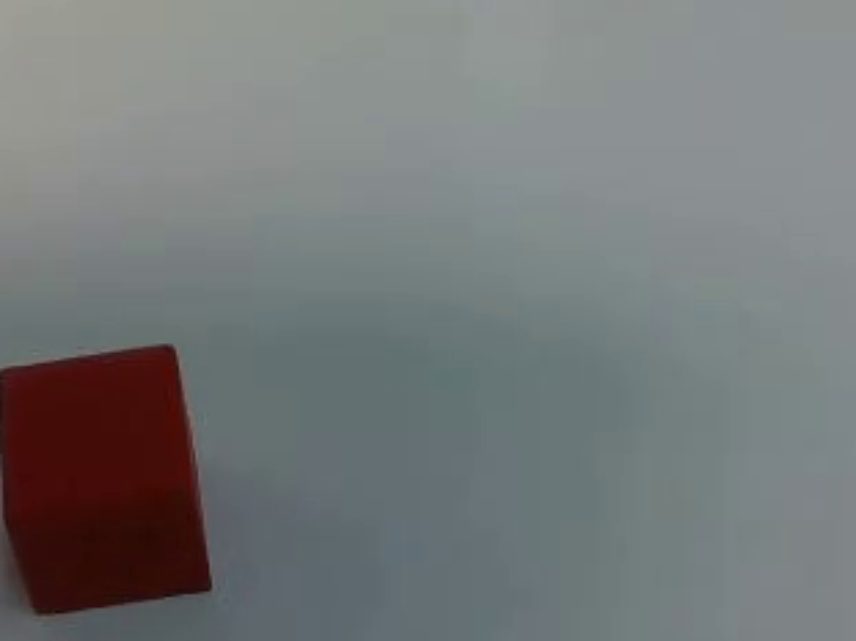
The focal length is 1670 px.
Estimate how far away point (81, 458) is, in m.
0.428
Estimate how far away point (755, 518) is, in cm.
45.5
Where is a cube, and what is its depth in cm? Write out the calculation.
Pixel: (105, 480)
Edges: (80, 355), (116, 603)
Size in the image = √((116 − 80)² + (603 − 355)²) = 251 px
Real size ≈ 6.7 cm
Distance = focal length × real size ÷ size in the image = 1670 × 6.7 ÷ 251 = 44.6 cm
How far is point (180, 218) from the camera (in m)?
0.556
